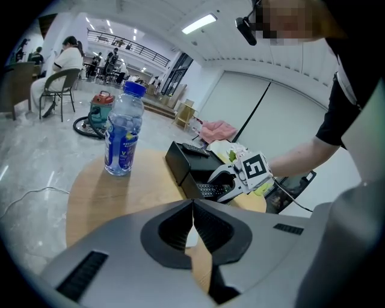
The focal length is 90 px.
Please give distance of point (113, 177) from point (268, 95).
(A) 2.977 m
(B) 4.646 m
A
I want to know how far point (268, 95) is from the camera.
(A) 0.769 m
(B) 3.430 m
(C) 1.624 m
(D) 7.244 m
C
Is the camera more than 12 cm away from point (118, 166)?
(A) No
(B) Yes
B
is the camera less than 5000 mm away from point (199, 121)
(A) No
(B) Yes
B
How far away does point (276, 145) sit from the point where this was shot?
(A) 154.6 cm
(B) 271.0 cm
A
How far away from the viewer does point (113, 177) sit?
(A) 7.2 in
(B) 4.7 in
A
